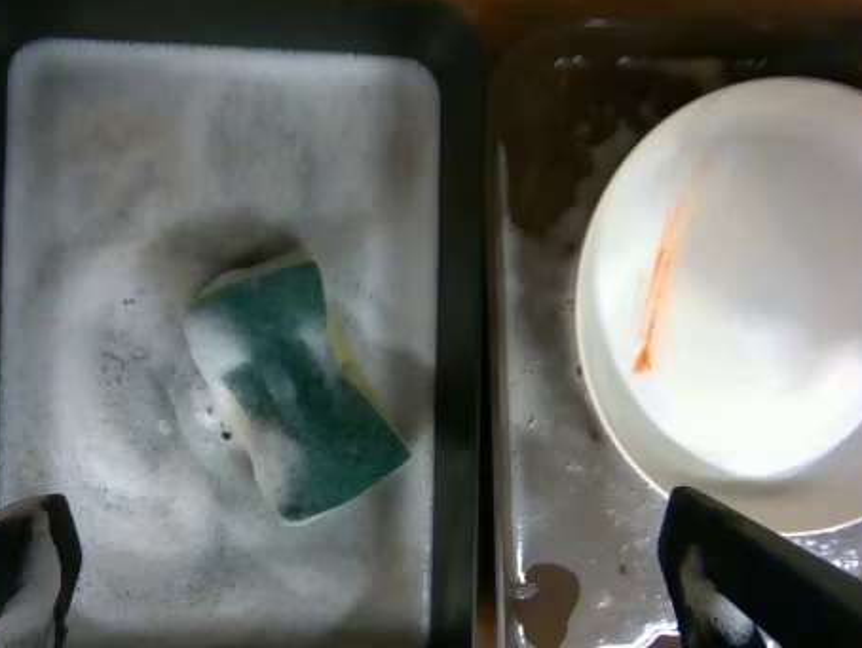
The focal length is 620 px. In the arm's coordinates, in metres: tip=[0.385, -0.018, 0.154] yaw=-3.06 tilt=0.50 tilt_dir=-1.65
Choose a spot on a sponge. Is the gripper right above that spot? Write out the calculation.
Sponge: pixel (323, 445)
Going straight down, the gripper lands at: (340, 412)
Error right in the image: about -0.006 m
Error up in the image: about -0.012 m
Image right, in the arm's axes = (cos(yaw), sin(yaw)) = (cos(-3.06), sin(-3.06)) = (-0.997, -0.082)
Image up, in the arm's axes = (-sin(yaw), cos(yaw)) = (0.082, -0.997)
Move = error right * image right + error up * image up = -0.006 * (-0.997, -0.082) + (-0.012) * (0.082, -0.997) = (0.005, 0.012) m
New position = tip + move = (0.385, -0.018) + (0.005, 0.012) = (0.390, -0.006) m
Distance to move = sqrt(0.005^2 + 0.012^2) = 0.013 m
Lined up (within 0.02 m)? 0.013 < 0.02, so yes
